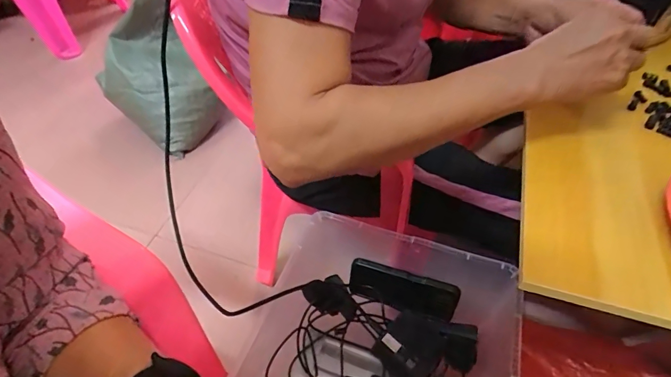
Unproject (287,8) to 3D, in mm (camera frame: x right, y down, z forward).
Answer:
(-39, -147, 329)

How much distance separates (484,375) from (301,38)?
0.56 metres

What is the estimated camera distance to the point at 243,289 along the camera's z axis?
2.740ft

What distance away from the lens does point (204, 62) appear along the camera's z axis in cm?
46.5

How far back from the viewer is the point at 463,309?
596 millimetres

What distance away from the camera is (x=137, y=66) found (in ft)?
3.70

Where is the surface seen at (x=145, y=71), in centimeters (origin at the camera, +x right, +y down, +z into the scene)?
(-53.3, -32.8, 112.7)

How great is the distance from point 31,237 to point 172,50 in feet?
3.25

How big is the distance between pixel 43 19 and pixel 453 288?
65.55 inches

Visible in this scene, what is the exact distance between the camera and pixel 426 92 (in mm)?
359

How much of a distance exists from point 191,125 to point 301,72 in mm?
914

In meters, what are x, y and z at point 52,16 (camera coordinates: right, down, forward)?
(-1.013, -0.617, 1.442)

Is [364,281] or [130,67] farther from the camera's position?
[130,67]

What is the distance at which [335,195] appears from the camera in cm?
58.8

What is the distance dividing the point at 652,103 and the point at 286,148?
0.43 m

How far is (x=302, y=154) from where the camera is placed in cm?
34.5

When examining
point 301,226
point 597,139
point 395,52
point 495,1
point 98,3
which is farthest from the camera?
point 98,3

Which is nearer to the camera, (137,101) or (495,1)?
(495,1)

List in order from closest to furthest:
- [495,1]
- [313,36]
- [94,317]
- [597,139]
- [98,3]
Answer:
[94,317] → [313,36] → [597,139] → [495,1] → [98,3]

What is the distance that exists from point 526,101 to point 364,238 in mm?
303

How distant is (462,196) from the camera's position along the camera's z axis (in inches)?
21.01

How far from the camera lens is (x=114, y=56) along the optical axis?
111.9cm

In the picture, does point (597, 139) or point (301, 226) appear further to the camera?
point (301, 226)
